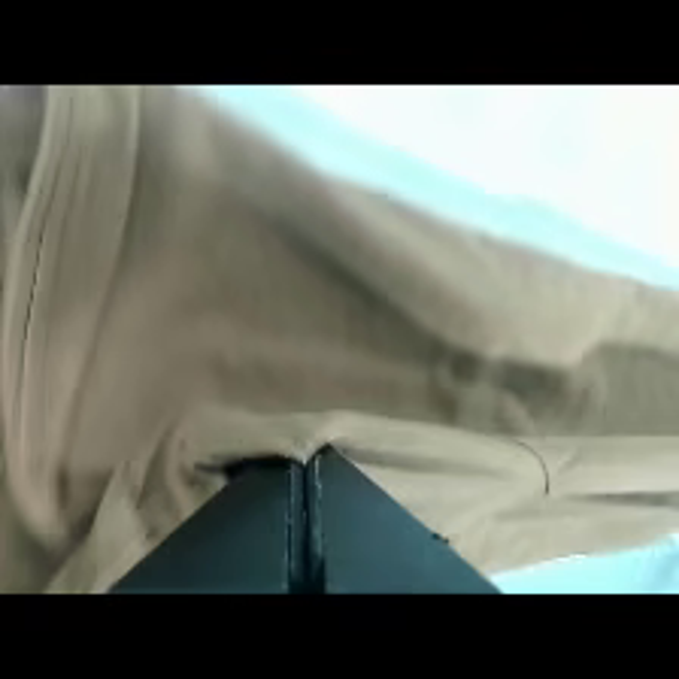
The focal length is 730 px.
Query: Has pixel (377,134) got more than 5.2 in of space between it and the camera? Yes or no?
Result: yes
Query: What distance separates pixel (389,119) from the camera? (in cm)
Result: 26.1 cm
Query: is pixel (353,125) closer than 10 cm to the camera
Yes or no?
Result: no
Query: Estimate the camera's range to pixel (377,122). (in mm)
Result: 258 mm
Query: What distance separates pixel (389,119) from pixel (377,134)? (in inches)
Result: 0.3 in
